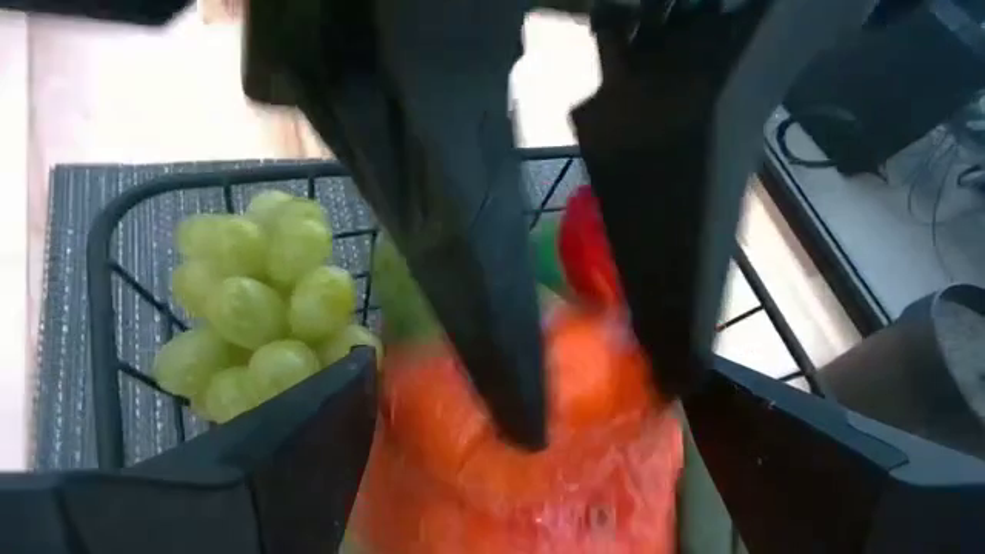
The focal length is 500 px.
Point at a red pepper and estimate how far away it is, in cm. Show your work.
Position in the image: (582, 243)
Opposite edges: (560, 257), (609, 243)
Span in the image = √((609 − 560)² + (257 − 243)²) = 51 px
Physical span ≈ 1.2 cm
Distance = focal length × physical span ÷ span in the image = 500 × 1.2 ÷ 51 = 11.8 cm
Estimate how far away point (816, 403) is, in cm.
7.7
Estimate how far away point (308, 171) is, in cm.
16.5
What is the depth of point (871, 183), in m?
2.18
